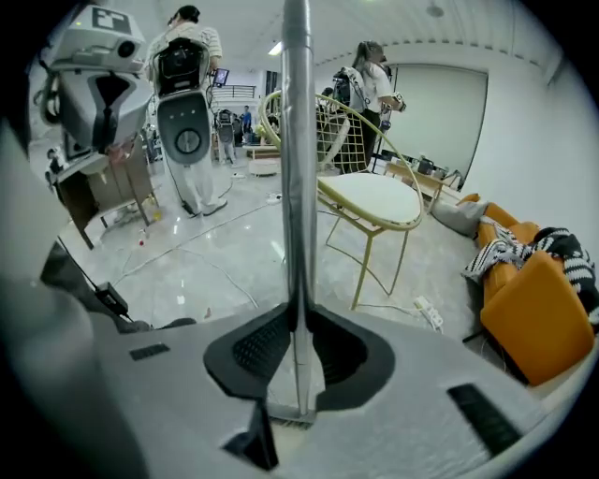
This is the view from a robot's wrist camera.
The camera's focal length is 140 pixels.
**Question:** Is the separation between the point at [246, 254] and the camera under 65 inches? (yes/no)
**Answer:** yes

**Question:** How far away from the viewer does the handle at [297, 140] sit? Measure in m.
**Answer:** 0.067 meters

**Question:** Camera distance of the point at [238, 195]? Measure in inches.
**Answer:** 57.1 inches

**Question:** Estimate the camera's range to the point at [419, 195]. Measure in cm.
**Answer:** 37.6 centimeters

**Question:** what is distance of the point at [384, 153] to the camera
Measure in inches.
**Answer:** 101.7 inches

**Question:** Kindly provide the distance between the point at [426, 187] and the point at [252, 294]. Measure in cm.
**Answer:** 221.5 centimeters

